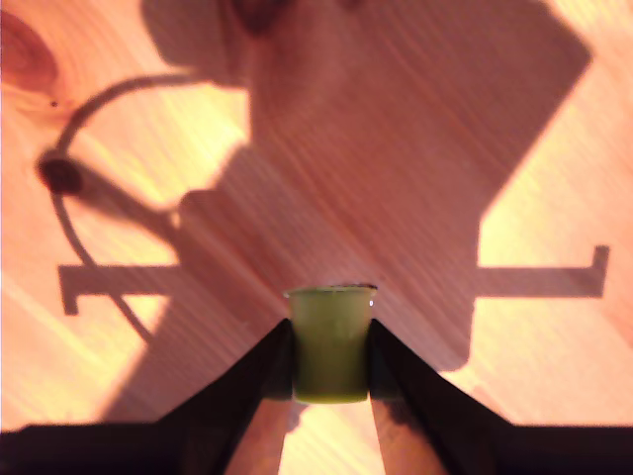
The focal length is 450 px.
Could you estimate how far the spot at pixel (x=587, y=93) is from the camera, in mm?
139mm

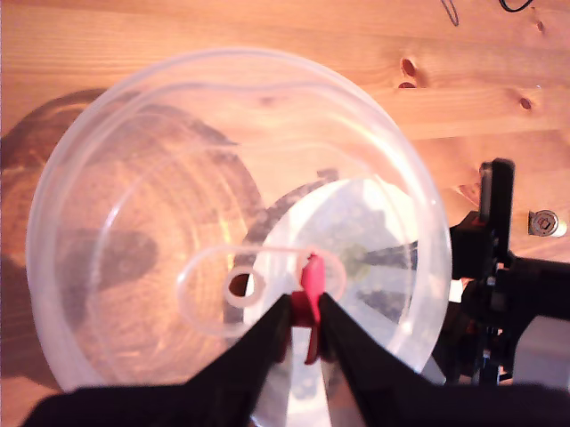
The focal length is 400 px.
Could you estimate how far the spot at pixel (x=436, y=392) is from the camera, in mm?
57mm

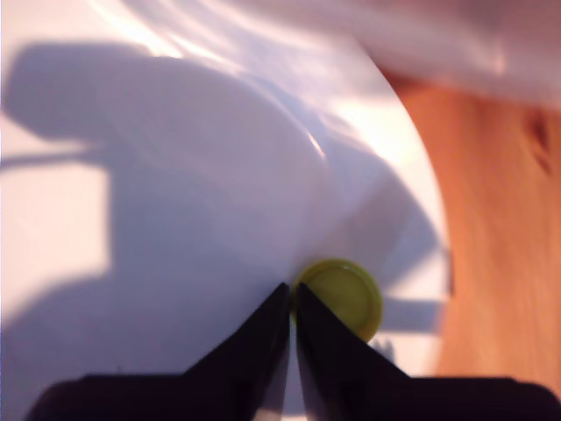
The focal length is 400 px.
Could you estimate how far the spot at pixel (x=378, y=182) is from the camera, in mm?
144mm

